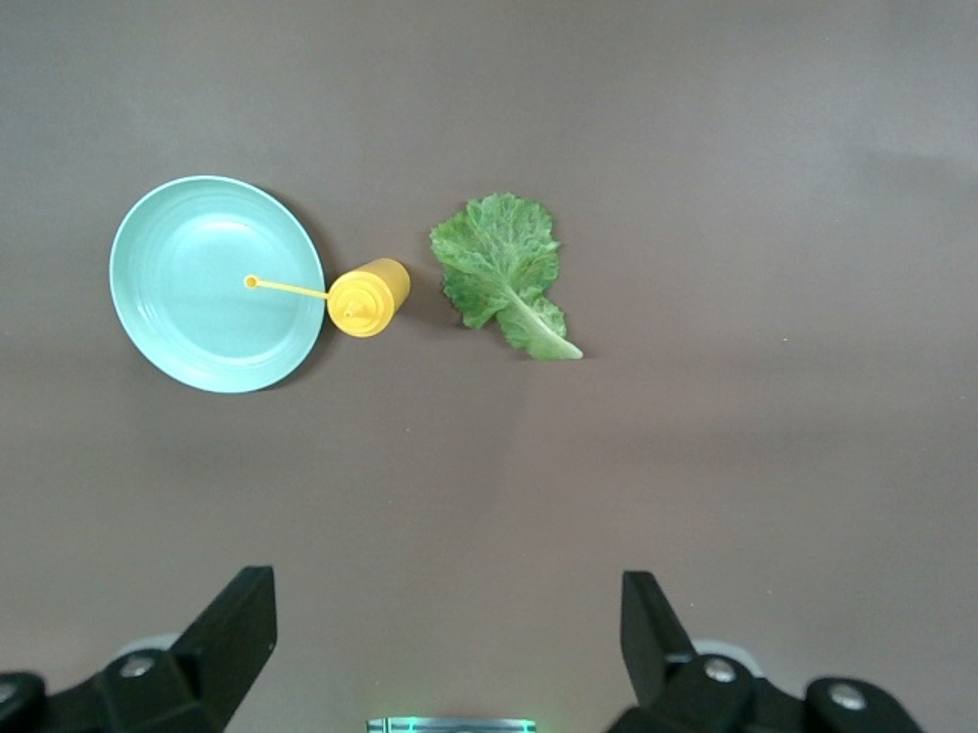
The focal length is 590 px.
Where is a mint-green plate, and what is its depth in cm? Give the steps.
Position in the image: (207, 281)
Endpoints: (216, 177), (216, 391)
Size in pixels = 391 - 177 = 214 px
Actual size ≈ 19.8 cm
Depth = focal length * actual size / size in pixels = 590 * 19.8 / 214 = 54.6 cm
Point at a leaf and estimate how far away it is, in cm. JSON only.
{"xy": [503, 274], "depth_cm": 53.7}
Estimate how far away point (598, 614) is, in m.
0.648
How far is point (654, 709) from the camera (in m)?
0.091
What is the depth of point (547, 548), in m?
0.628
